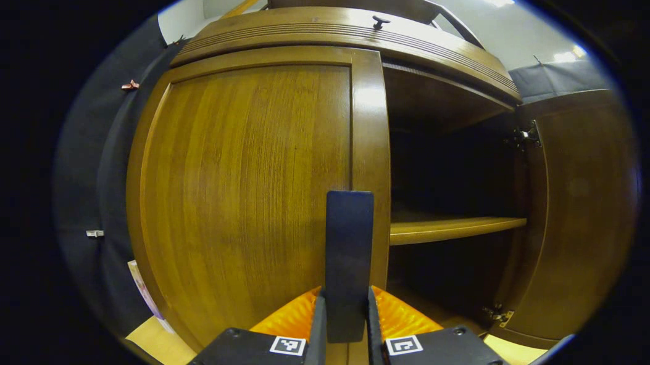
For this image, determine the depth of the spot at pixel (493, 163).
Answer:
It's about 27.8 centimetres away.
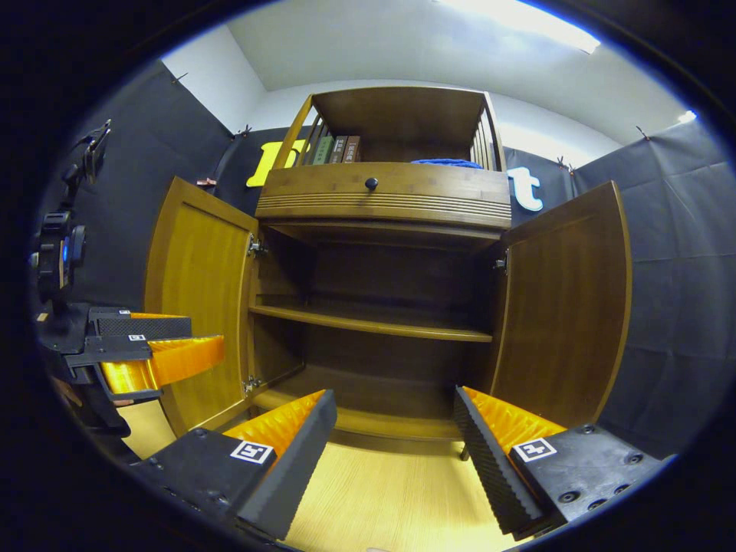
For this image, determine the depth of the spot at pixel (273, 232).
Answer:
It's about 58.4 centimetres away.
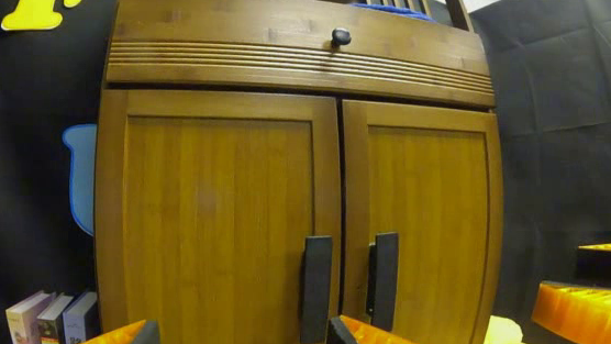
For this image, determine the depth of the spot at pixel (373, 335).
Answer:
It's about 13.5 centimetres away.
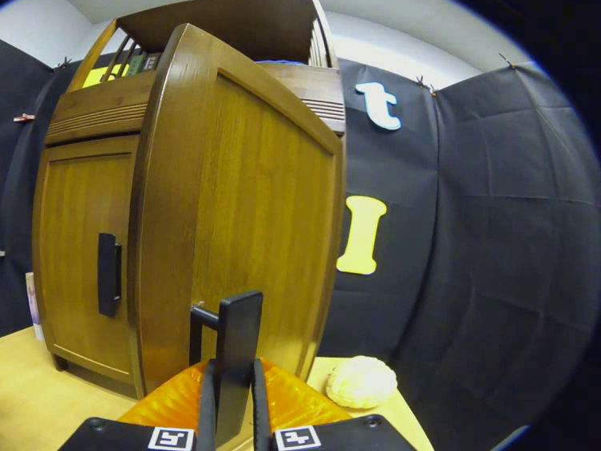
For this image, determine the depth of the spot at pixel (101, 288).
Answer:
It's about 28.4 centimetres away.
